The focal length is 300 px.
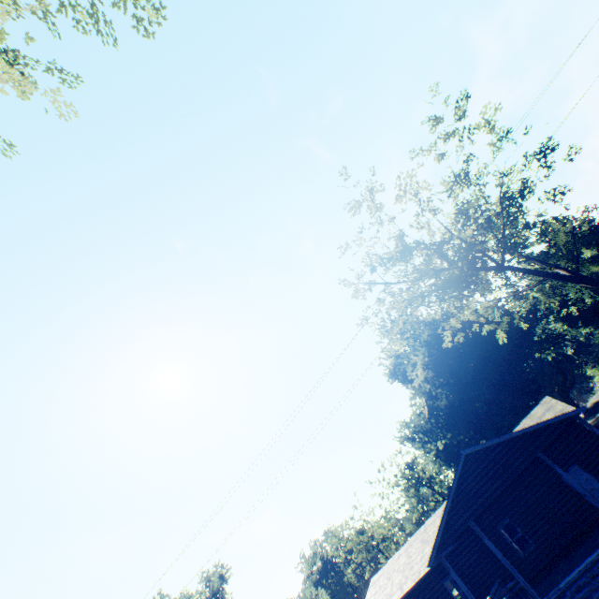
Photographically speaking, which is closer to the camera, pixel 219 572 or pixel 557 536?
pixel 557 536

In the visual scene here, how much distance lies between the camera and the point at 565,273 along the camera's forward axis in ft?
55.4

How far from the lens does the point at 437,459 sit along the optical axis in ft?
148

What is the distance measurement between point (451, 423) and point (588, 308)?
126 ft

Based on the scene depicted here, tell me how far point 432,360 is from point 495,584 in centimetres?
2201

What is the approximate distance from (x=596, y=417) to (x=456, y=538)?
36.3m

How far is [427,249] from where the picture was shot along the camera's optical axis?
18609mm

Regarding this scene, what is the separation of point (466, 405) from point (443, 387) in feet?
13.3

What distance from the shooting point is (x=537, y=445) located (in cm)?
1493

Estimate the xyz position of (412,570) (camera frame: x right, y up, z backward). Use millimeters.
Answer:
(7737, -18589, -20547)

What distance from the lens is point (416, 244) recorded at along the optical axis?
733 inches

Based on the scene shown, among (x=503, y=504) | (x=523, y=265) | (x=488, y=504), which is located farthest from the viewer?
(x=523, y=265)

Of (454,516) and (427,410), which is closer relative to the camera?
(454,516)

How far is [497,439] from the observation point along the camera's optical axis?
15586 mm

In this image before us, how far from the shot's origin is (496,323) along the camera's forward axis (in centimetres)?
4488

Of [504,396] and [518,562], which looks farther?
[504,396]

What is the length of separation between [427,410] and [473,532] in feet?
62.4

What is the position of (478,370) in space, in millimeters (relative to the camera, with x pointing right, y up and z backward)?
(23975, -9452, -40062)

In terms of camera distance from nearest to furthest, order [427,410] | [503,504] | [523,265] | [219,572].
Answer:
[503,504] → [427,410] → [523,265] → [219,572]

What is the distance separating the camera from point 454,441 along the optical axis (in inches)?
1473

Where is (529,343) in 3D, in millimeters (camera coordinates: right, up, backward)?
(33229, -6429, -43312)

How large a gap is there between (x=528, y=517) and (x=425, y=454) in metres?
28.1

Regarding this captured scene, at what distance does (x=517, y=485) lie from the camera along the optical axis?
1856 cm
